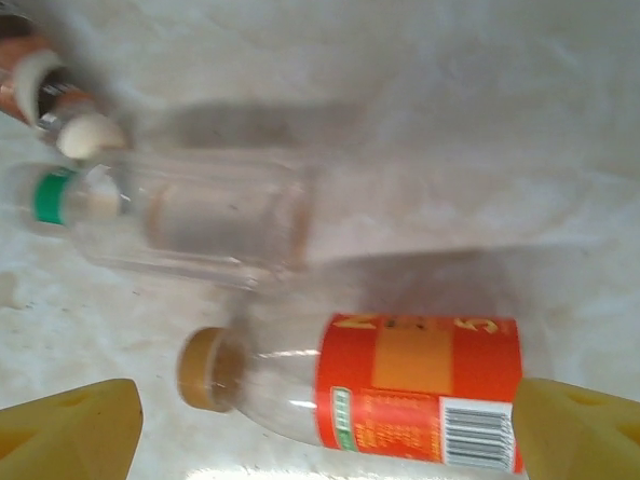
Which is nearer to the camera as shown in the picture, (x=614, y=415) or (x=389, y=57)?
(x=614, y=415)

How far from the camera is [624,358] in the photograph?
0.187m

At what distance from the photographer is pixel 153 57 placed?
25.6 cm

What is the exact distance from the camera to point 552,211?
197mm

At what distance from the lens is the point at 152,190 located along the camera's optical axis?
253mm

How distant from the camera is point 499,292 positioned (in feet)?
0.662

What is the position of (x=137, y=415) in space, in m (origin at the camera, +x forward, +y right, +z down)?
(0.094, -0.040, 0.039)

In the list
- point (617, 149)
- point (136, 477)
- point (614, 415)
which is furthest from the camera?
point (136, 477)

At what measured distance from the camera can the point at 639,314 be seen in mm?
186

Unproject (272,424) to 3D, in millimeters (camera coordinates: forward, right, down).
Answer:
(225, -25, 98)

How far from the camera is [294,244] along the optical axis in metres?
0.229

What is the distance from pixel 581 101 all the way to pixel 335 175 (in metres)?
0.122

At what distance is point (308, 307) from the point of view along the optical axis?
0.226 meters

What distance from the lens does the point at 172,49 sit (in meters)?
0.253

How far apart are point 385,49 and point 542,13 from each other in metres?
0.076

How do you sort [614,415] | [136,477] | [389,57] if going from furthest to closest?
[136,477] > [389,57] > [614,415]

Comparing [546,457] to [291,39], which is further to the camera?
[291,39]

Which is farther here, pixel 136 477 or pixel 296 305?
pixel 136 477

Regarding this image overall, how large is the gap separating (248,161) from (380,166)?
0.074m

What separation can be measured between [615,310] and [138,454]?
0.266 metres

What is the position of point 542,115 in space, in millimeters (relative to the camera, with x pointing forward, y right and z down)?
(199, 106, -59)

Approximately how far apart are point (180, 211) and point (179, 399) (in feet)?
0.355

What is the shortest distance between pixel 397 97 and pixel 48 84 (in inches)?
7.53
